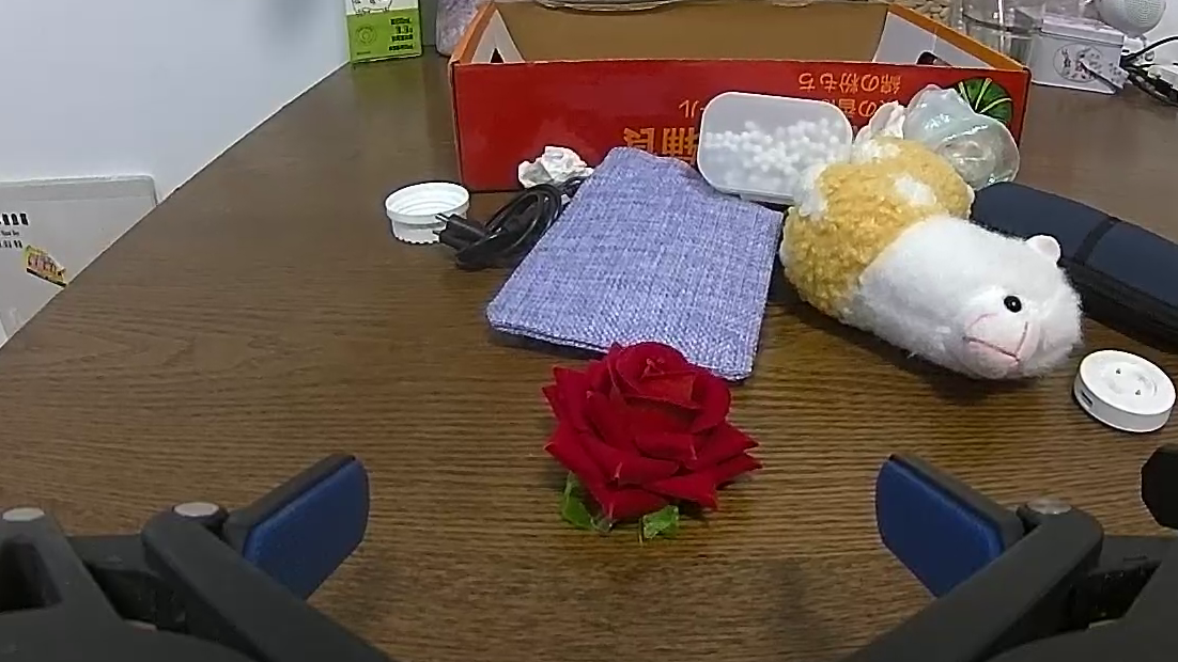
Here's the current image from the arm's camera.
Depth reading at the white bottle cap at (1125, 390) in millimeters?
246
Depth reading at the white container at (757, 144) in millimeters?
326
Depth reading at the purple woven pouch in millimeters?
310
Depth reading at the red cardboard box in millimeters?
373
